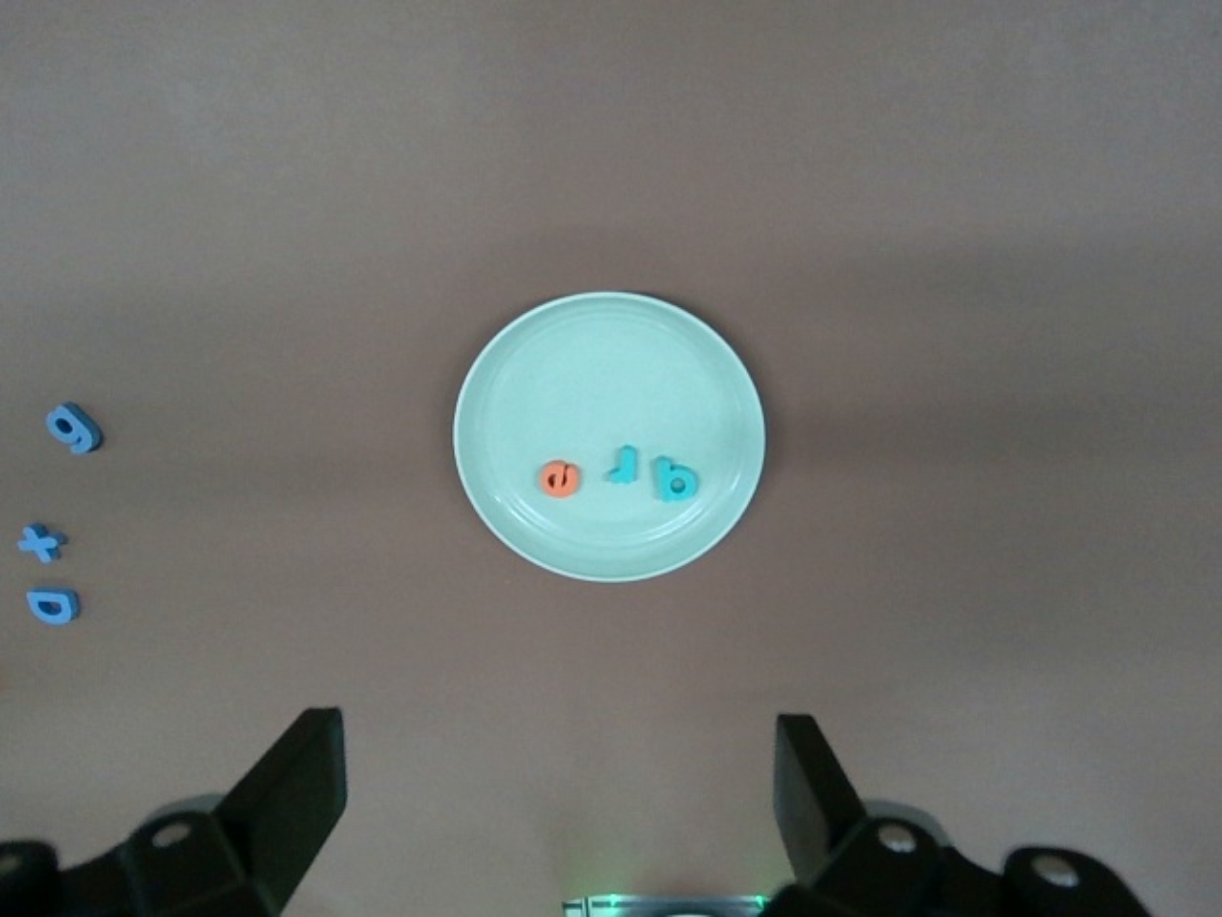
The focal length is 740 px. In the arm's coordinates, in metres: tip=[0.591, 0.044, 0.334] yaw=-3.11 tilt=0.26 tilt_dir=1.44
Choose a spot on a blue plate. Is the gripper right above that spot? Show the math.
Blue plate: at (592, 383)
Spot straight below the gripper: (614, 366)
Error right in the picture ≈ -0.014 m
Error up in the picture ≈ -0.012 m
Picture right, in the arm's axes = (cos(yaw), sin(yaw)) = (cos(-3.11), sin(-3.11)) = (-1.000, -0.032)
Picture up, in the arm's axes = (-sin(yaw), cos(yaw)) = (0.032, -1.000)
Move = error right · picture right + error up · picture up = -0.014 · (-1.000, -0.032) + (-0.012) · (0.032, -1.000) = (0.014, 0.012) m
Goal = tip + move = (0.591, 0.044) + (0.014, 0.012) = (0.605, 0.056) m
Length of the move = √(0.014² + 0.012²) = 0.018 m
Lined up (within 0.02 m)? 0.018 < 0.02, so yes
